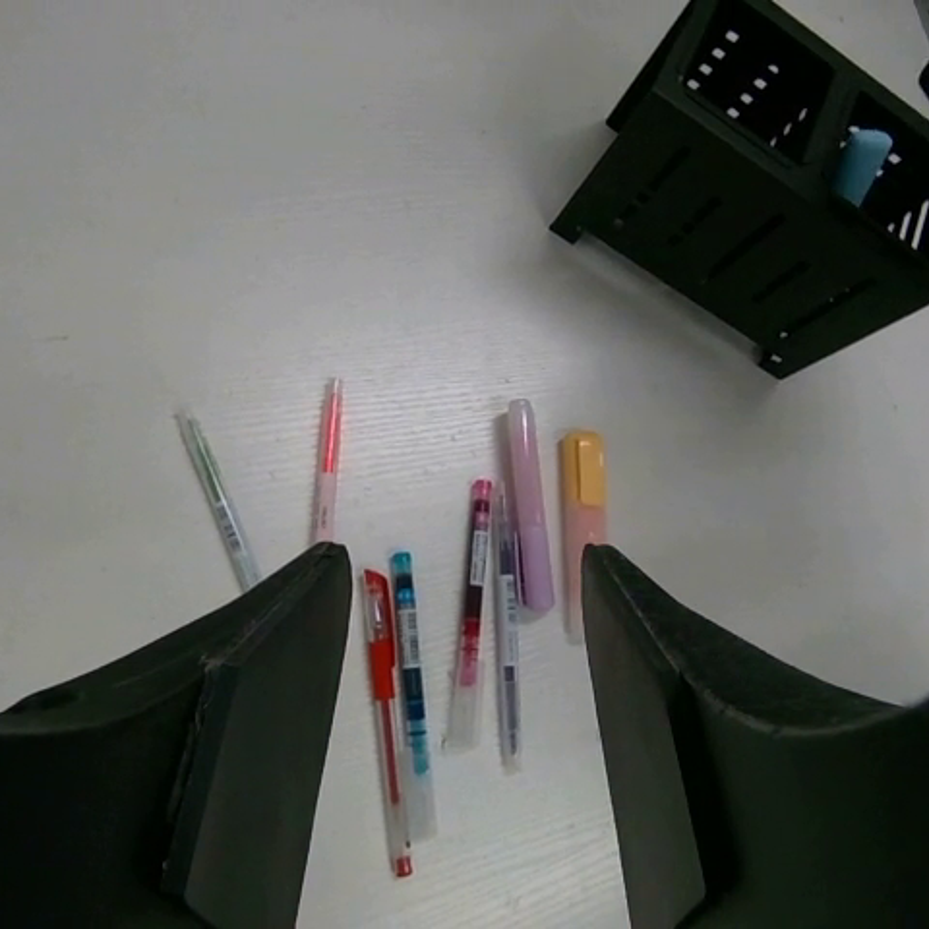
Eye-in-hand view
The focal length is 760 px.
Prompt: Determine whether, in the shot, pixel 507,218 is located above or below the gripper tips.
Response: Pixel 507,218 appears above the gripper tips in the shot.

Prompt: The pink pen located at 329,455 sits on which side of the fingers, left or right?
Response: From what I can see, left.

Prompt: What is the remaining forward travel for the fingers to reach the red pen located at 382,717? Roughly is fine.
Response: About 6cm along the axis.

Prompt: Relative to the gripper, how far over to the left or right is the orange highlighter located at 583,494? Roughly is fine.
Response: 6cm right, roughly.

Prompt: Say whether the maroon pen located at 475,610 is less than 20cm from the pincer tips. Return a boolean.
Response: False

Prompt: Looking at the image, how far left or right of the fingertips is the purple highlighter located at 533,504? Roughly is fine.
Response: Roughly 3cm right for the purple highlighter located at 533,504.

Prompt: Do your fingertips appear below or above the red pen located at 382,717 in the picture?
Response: The fingertips appear above the red pen located at 382,717 in the picture.

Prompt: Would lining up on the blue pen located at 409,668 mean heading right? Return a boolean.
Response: False

